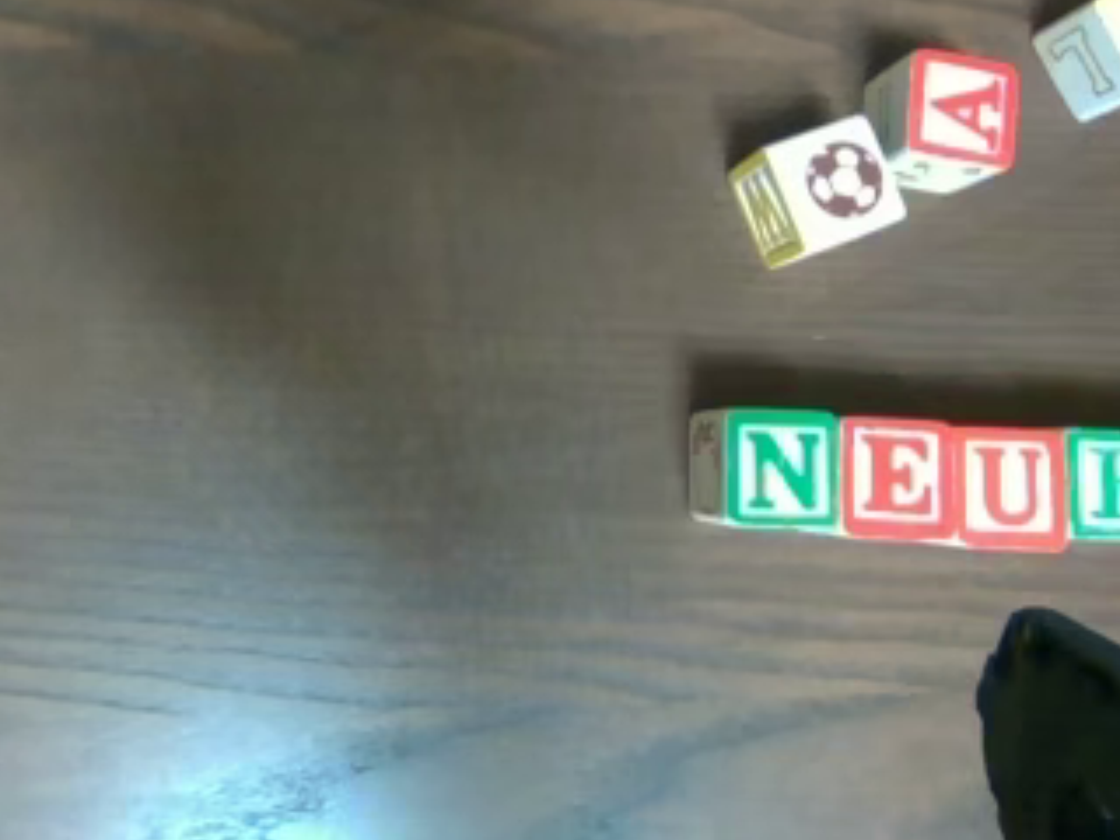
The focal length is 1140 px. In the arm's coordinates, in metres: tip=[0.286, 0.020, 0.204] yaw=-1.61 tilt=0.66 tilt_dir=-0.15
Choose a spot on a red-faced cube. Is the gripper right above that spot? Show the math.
Red-faced cube: at (946, 96)
Where the gripper would land: (344, 556)
Gap right in the image ≈ 0.158 m
Gap up in the image ≈ 0.121 m
Image right, in the arm's axes = (cos(yaw), sin(yaw)) = (cos(-1.61), sin(-1.61)) = (-0.039, -0.999)
Image up, in the arm's axes = (-sin(yaw), cos(yaw)) = (0.999, -0.039)
Move = gap right × image right + gap up × image up = 0.158 × (-0.039, -0.999) + 0.121 × (0.999, -0.039) = (0.115, -0.163) m
New position = tip + move = (0.286, 0.020) + (0.115, -0.163) = (0.401, -0.143) m
Length of the move = √(0.115² + (-0.163)²) = 0.199 m
Lined up (within 0.02 m)? 0.199 ≥ 0.02, so no
